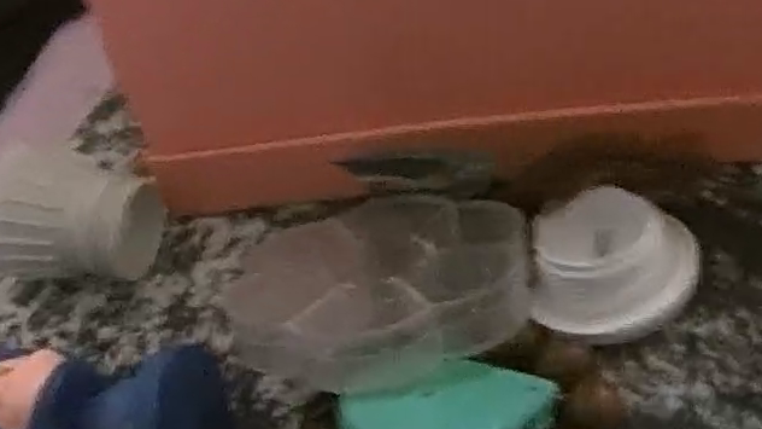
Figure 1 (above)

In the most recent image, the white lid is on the right.
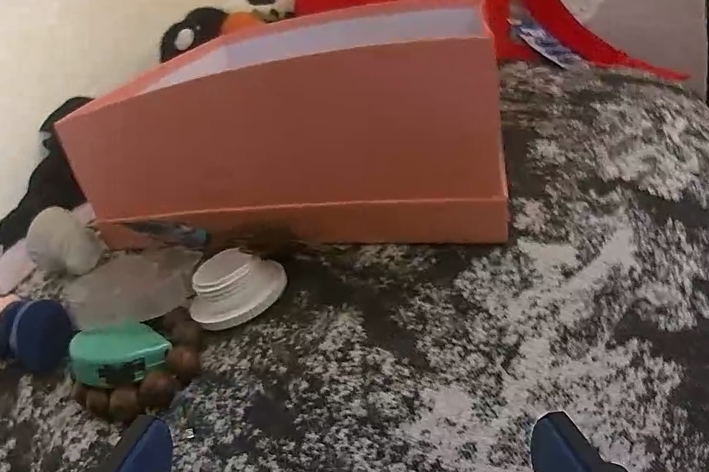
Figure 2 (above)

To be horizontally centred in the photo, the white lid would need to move right.
